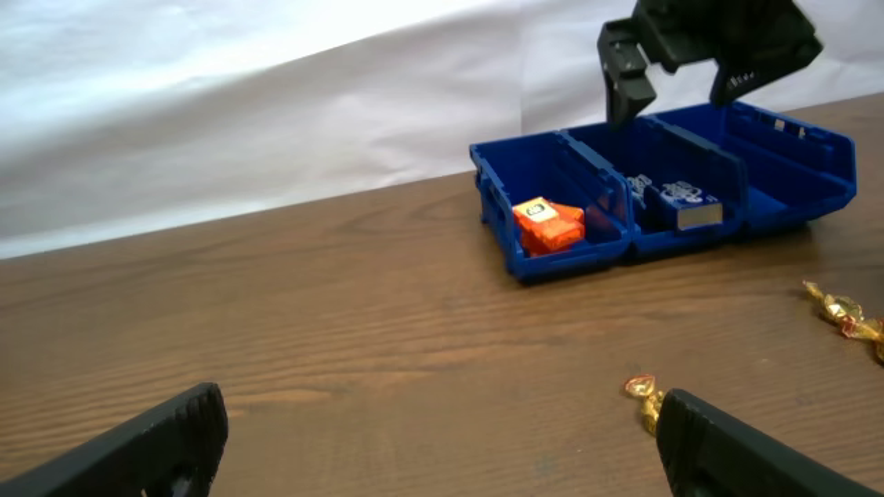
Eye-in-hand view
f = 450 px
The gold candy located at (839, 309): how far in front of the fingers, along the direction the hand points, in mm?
208
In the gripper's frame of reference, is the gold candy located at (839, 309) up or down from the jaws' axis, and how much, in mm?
103 down
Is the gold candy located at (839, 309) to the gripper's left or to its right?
right
